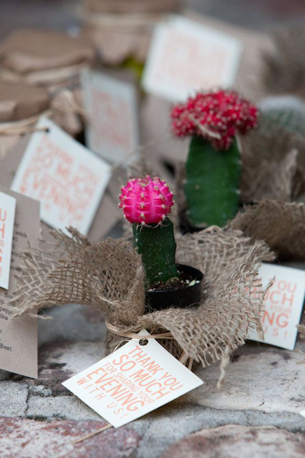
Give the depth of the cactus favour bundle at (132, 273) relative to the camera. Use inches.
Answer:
Approximately 24.4 in.
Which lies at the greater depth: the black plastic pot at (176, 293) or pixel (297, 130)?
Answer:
Pixel (297, 130).
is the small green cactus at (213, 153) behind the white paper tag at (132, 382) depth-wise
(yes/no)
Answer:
Yes.
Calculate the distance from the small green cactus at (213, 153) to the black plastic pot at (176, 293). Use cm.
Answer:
Approximately 15.0 cm.
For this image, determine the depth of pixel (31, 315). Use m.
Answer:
Approximately 0.636 m.
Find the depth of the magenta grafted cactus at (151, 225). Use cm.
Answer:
Approximately 61.2 cm.
